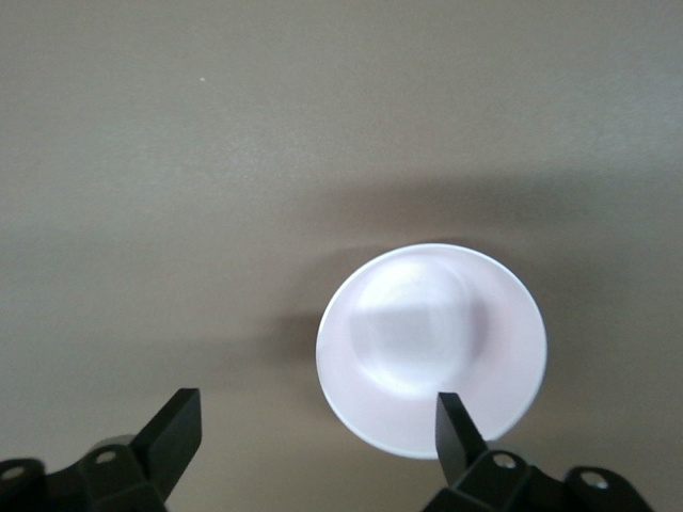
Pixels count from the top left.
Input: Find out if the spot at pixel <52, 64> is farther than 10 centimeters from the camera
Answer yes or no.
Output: Yes
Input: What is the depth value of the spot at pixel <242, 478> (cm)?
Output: 28.9 centimeters
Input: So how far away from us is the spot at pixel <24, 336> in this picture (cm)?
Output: 27.6 centimeters
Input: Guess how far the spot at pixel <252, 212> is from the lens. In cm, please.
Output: 25.9 centimeters
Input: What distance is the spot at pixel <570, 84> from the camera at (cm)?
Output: 24.2 centimeters
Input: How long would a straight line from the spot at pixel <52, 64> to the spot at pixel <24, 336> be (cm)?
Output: 17.6 centimeters
